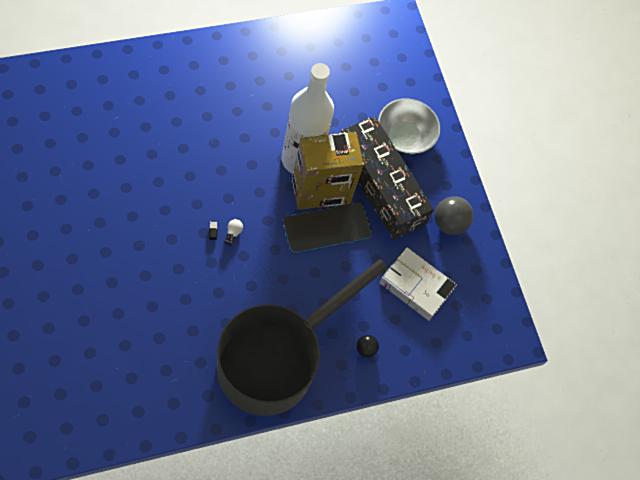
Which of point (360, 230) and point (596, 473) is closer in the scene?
point (360, 230)

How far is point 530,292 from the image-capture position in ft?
9.244

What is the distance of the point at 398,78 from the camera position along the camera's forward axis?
6.582 feet

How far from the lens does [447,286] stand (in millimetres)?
1803

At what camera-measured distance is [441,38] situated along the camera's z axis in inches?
123.51

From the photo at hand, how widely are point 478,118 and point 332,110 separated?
1389 mm

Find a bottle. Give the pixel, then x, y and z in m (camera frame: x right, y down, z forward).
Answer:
(308, 114), at (-0.020, -0.215, 1.705)

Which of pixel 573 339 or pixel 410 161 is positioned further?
pixel 573 339

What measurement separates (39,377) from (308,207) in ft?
1.861

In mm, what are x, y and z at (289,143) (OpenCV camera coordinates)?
(-55, -175, 1808)

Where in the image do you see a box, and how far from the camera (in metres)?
(417, 283), 1.798 metres

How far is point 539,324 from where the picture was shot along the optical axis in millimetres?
2781

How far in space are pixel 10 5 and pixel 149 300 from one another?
1.609m

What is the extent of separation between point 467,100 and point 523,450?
107.5cm

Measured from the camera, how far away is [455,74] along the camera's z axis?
10.132 feet

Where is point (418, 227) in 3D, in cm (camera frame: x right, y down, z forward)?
(18.5, -2.3, 187.0)

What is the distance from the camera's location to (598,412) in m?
2.697

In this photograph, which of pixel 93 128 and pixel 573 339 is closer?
pixel 93 128

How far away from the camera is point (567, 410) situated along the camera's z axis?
105.86 inches
